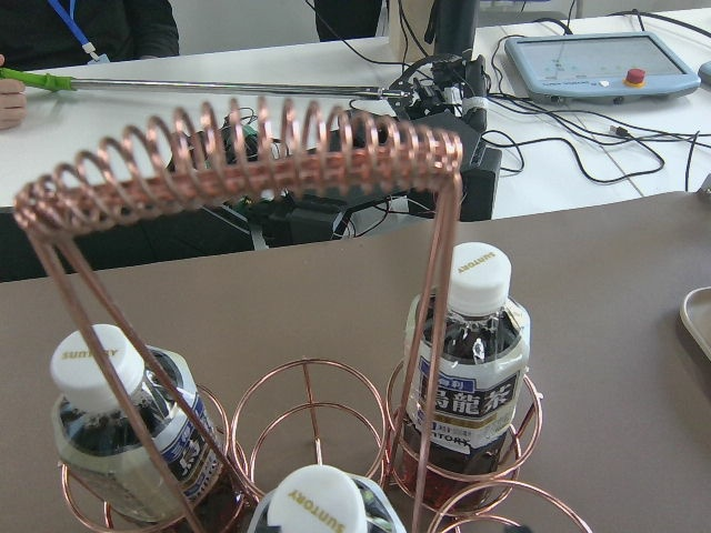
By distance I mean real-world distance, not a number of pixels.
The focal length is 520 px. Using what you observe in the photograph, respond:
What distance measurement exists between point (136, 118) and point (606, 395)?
83.0 cm

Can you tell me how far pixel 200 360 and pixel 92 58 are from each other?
3.025 ft

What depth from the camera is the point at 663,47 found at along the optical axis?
0.969 meters

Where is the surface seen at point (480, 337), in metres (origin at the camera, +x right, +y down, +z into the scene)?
(0.056, 0.031, 0.234)

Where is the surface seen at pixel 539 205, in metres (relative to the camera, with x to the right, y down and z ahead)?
(0.259, -0.090, 0.730)

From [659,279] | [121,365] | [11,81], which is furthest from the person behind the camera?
[11,81]

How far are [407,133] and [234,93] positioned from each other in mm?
862

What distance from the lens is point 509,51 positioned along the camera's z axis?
3.282 ft

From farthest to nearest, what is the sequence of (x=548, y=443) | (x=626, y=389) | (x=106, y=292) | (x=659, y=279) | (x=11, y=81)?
1. (x=11, y=81)
2. (x=659, y=279)
3. (x=626, y=389)
4. (x=548, y=443)
5. (x=106, y=292)

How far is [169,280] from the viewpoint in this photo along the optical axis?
1.654ft

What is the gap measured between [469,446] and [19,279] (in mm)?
528

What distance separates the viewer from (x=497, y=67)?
3.271ft

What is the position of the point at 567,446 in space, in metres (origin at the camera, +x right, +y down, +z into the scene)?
(0.159, 0.134, 0.389)

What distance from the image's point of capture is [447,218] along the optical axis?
12.0cm

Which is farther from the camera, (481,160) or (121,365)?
(481,160)

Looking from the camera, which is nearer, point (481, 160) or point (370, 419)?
point (370, 419)

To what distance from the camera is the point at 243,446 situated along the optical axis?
39.2 cm

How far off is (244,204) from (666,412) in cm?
47.9

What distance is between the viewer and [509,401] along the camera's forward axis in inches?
10.26

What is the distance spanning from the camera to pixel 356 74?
3.203ft

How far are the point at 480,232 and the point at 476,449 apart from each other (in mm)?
303

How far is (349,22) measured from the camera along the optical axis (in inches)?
53.01

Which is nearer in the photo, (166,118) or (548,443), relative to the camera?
(548,443)
